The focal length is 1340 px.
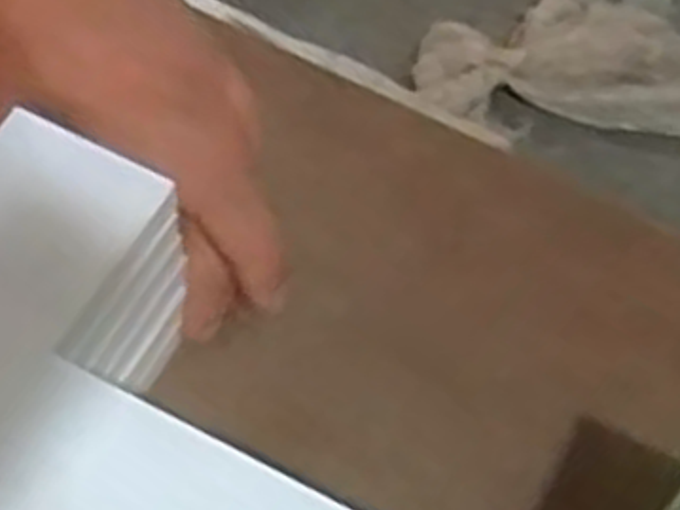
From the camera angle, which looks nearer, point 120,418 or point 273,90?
point 120,418

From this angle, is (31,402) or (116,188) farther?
(116,188)

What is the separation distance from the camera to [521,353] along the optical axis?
0.496 metres

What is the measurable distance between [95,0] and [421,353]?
0.174 meters

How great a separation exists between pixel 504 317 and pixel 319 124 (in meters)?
0.112

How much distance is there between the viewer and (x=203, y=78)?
453mm

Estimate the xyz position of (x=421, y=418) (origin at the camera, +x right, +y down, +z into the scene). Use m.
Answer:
(0.029, 0.059, 0.485)

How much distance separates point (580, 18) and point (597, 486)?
32.0 cm

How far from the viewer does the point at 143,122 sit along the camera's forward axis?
0.429m

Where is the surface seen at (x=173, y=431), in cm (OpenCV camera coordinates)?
(-4.7, 4.9, 37.3)

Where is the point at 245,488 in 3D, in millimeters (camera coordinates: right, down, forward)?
(-26, 64, 367)

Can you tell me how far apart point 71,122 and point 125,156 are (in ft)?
0.074

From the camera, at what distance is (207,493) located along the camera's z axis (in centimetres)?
36.4

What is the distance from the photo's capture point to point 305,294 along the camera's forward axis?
50.6 centimetres

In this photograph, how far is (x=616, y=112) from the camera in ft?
2.287

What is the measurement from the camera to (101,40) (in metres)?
0.432

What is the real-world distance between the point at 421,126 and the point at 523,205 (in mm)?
55

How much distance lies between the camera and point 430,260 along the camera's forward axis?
518mm

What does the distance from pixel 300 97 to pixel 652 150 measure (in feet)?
0.744

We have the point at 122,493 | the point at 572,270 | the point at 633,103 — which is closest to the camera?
the point at 122,493

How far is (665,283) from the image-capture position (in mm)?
511

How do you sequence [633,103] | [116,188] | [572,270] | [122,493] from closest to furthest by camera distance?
[122,493], [116,188], [572,270], [633,103]
